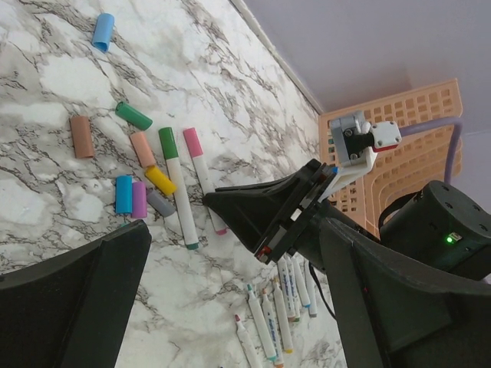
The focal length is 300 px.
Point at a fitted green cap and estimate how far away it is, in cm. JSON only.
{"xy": [167, 142], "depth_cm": 28.8}
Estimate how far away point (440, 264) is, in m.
0.221
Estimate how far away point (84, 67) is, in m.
0.234
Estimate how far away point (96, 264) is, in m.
0.096
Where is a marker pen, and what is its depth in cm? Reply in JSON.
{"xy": [261, 326], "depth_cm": 37.8}
